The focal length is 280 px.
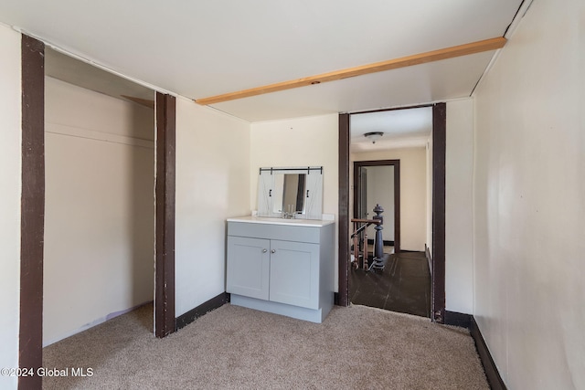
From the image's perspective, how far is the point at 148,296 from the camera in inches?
118

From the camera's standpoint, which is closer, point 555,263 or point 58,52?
point 555,263

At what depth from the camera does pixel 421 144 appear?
5082mm

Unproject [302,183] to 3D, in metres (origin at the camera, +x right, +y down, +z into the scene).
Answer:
(0.11, -0.13, 3.10)

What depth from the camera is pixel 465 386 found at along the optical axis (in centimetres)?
171

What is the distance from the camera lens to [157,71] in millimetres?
1935

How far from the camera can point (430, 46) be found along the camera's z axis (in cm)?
158

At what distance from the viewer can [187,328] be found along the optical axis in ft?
7.96

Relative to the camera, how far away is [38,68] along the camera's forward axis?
1521 millimetres

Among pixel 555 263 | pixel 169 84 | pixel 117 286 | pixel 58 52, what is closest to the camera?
pixel 555 263

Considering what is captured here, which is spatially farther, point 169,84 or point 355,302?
point 355,302

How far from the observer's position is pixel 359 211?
6.05 m

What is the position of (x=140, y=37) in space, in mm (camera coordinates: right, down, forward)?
(-828, -855, 1509)

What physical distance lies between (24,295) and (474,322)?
3.07 metres

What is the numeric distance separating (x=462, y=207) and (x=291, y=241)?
1.57 meters

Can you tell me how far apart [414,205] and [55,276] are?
550cm

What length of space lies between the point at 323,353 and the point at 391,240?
500cm

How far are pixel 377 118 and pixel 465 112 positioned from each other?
988 mm

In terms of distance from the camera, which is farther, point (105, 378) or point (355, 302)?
point (355, 302)

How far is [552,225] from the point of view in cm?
100

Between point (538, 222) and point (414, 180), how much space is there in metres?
4.65

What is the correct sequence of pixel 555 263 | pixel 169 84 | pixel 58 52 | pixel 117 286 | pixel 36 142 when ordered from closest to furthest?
pixel 555 263, pixel 36 142, pixel 58 52, pixel 169 84, pixel 117 286

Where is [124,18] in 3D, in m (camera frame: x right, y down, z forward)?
(-0.81, -0.85, 1.34)
